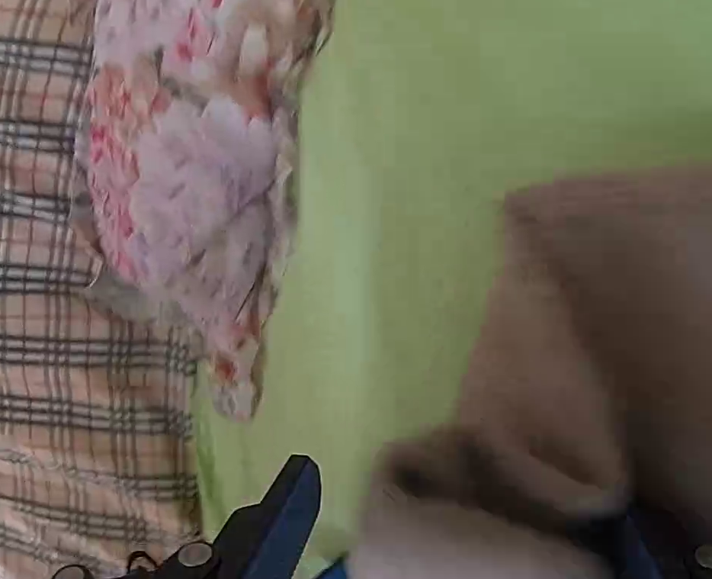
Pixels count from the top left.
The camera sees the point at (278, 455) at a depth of 0.327 m.
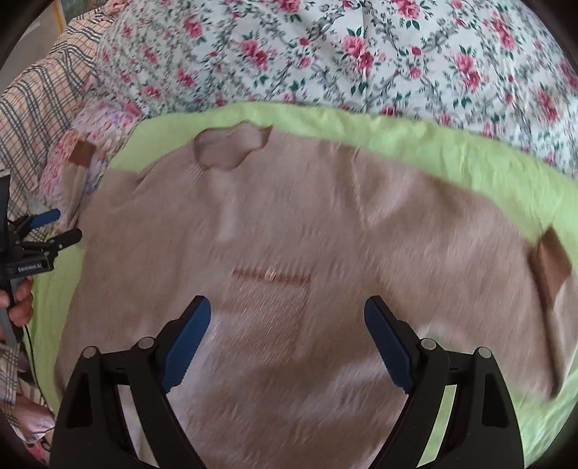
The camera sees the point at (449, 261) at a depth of 0.187 m.
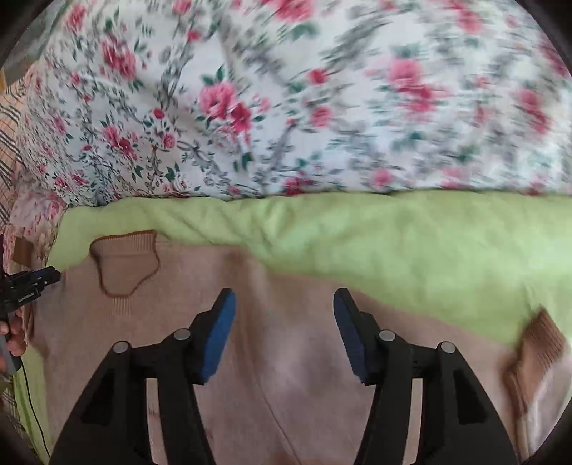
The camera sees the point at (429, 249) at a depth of 0.180 m.
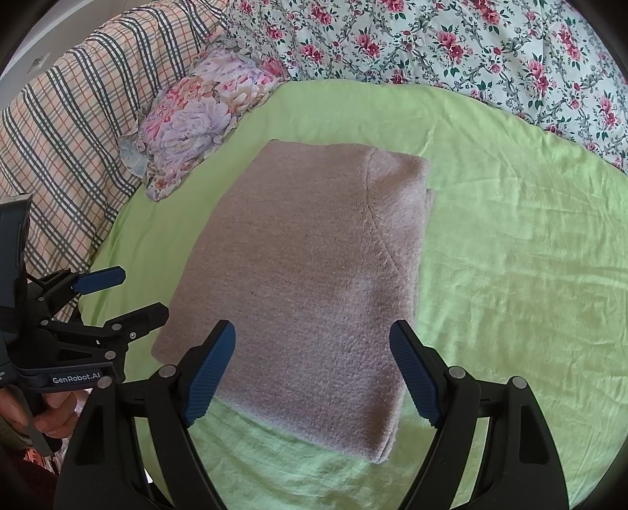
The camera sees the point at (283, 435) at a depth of 0.161 m.
